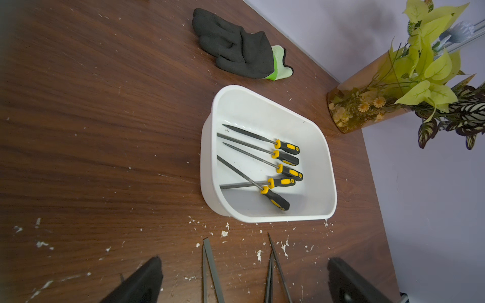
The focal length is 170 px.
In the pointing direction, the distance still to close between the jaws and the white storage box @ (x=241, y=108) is 8 inches.
